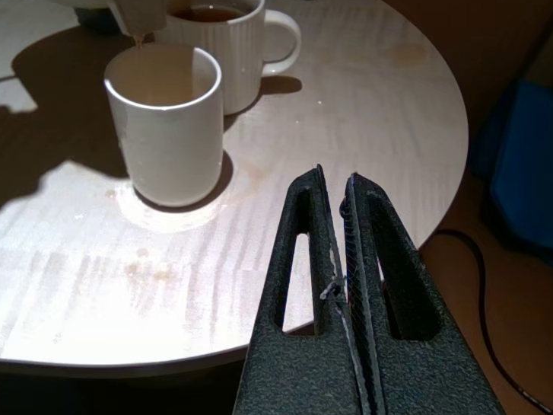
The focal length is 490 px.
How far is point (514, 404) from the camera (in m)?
0.60
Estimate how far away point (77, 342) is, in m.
0.30
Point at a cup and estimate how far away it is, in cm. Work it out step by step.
Pixel: (163, 77)
Edges: (162, 43), (166, 205)
Size in pixels = √((166 - 162)² + (205 - 43)²) = 162 px
True size ≈ 11.4 cm
Depth = focal length · true size / size in pixels = 490 · 11.4 / 162 = 34.5 cm
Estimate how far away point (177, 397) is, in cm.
72.1
